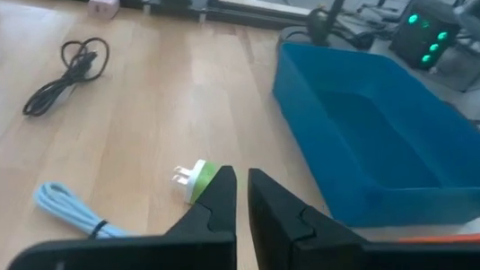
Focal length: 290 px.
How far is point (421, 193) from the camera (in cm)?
22.9
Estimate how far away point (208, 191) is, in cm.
8.1
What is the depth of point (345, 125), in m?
0.40
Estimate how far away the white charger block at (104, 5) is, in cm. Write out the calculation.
Physical span ≈ 5.0 cm
Edge pixels: (88, 3), (118, 8)
Span in the image = √((118 - 88)² + (8 - 3)²) = 30 px
Distance from the camera = focal length · physical span / span in the image = 290 · 5.0 / 30 = 48.3 cm
